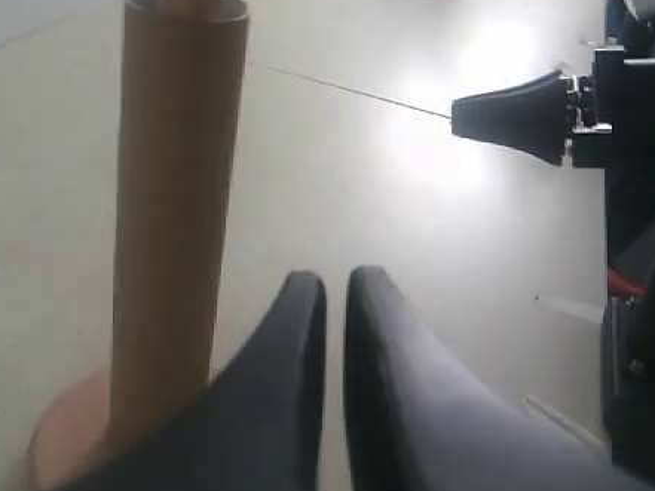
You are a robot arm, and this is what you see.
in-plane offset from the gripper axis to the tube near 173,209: 6.9 cm to the left, then 5.4 cm down
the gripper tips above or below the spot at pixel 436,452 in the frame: above
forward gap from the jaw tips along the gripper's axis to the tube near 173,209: 17.5 cm
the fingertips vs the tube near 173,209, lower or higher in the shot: lower
